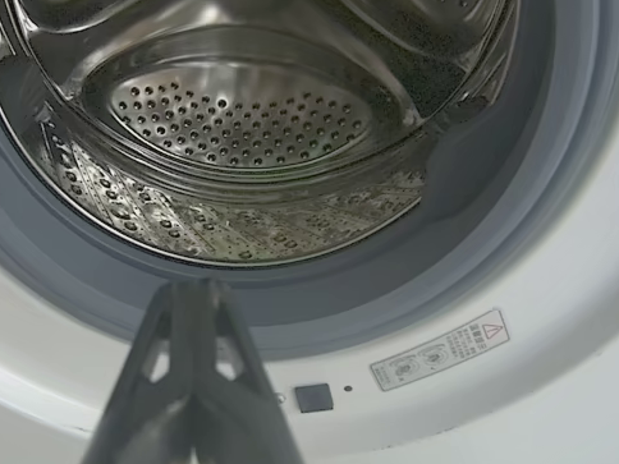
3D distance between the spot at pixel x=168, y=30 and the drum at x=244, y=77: 0.097 metres.
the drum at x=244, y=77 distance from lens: 0.697 metres.
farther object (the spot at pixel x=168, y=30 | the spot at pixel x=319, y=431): The spot at pixel x=168, y=30.
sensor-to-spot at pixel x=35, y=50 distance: 0.659 metres.
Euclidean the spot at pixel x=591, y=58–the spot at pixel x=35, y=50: 0.568 metres.
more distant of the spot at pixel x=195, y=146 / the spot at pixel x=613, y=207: The spot at pixel x=195, y=146.
